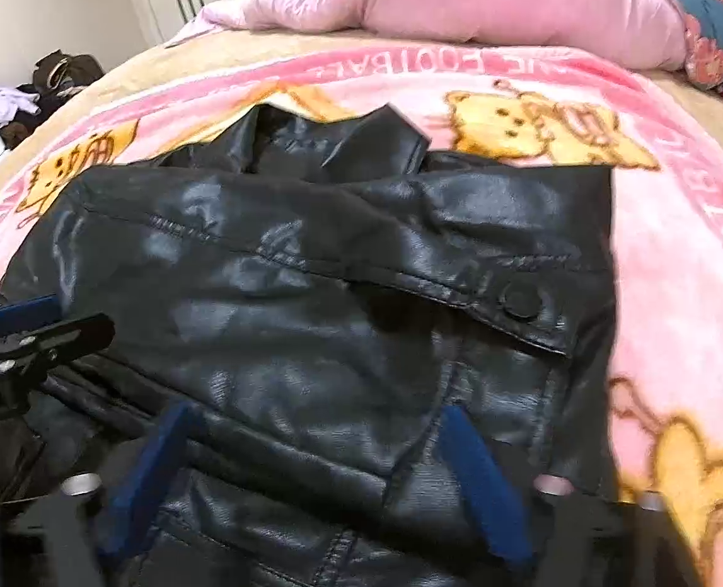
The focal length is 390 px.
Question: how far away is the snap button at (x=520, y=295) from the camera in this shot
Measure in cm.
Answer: 12.9

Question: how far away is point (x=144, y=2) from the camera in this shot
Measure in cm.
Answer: 219.3

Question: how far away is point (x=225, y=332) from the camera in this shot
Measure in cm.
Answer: 15.9

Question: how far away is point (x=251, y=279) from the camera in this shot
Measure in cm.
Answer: 18.3

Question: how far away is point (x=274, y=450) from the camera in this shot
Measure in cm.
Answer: 12.4

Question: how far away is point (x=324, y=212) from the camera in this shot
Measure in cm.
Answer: 19.5

